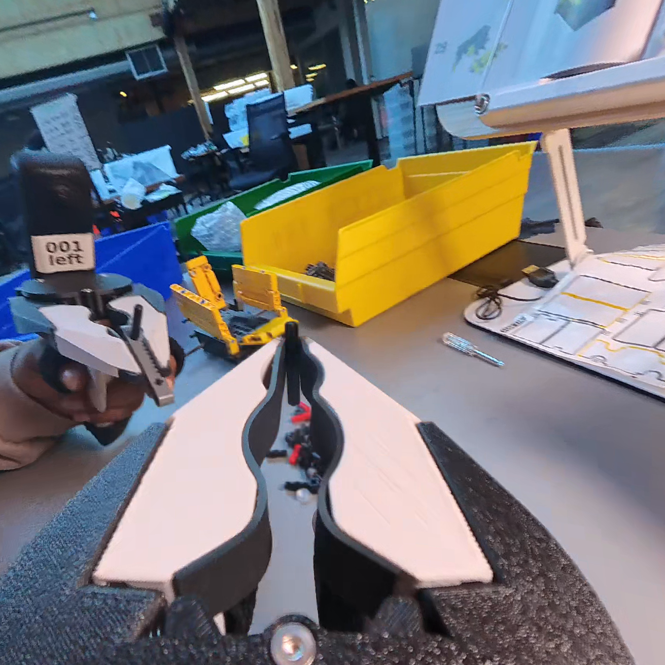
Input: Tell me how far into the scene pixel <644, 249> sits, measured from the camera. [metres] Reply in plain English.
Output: Approximately 0.379 m.
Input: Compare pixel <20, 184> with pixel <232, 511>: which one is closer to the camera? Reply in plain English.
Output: Pixel <232, 511>, I think.
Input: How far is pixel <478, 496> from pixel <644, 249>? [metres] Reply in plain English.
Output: Estimated: 0.392 m.
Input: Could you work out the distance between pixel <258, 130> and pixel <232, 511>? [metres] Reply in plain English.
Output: The distance is about 4.239 m.
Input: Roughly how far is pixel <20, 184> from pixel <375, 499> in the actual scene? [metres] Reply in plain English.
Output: Just about 0.299 m.
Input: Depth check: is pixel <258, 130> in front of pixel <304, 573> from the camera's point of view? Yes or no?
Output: No.
